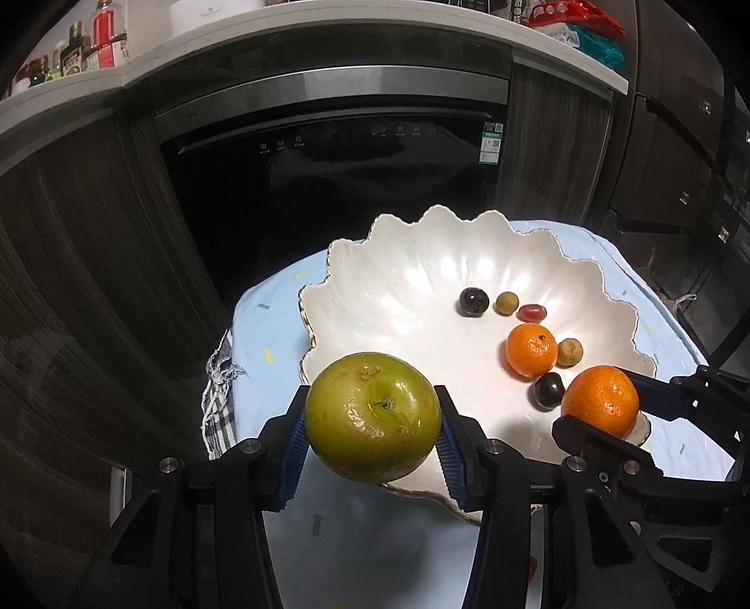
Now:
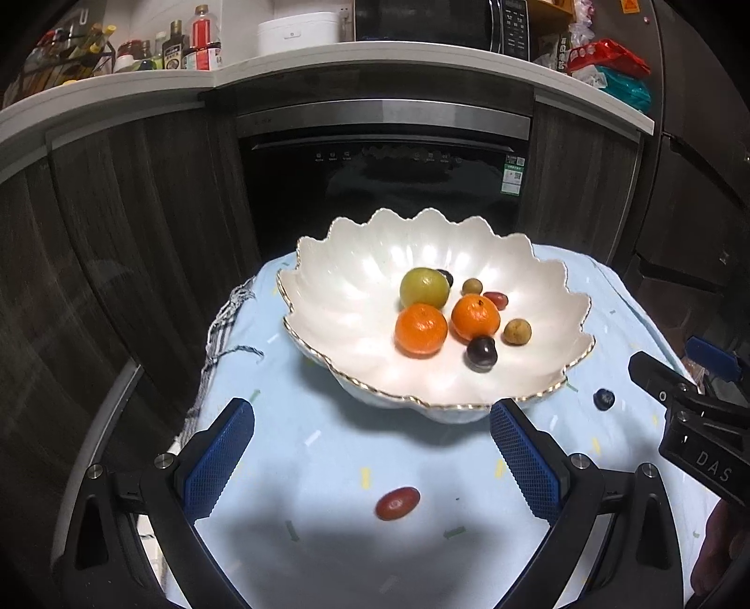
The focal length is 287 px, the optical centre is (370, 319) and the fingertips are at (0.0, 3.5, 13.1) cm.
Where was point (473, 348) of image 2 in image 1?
[540, 388]
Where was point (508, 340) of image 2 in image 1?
[563, 364]
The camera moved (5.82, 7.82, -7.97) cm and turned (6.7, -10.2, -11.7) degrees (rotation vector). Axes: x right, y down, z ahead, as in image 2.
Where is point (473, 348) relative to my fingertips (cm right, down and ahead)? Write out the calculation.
Match in image 1: (540, 388)
Lens distortion: too large to triangulate
Depth by eye ≈ 22.9 cm
Right of the camera ≈ 8.6 cm
Down from the camera ≈ 2.4 cm
Offset = (right, down, depth) - fingertips = (8.6, 2.4, 22.9) - (0.0, 3.5, 13.1) = (8.6, -1.1, 9.8) cm
Between the fingers? no
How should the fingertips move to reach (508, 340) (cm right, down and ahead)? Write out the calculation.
Match in image 1: (563, 364)
Lens distortion: too large to triangulate
Depth by eye ≈ 24.8 cm
Right of the camera ≈ 13.0 cm
Down from the camera ≈ 2.0 cm
Offset = (right, down, depth) - fingertips = (13.0, 2.0, 24.8) - (0.0, 3.5, 13.1) = (13.0, -1.5, 11.7) cm
Between the fingers? no
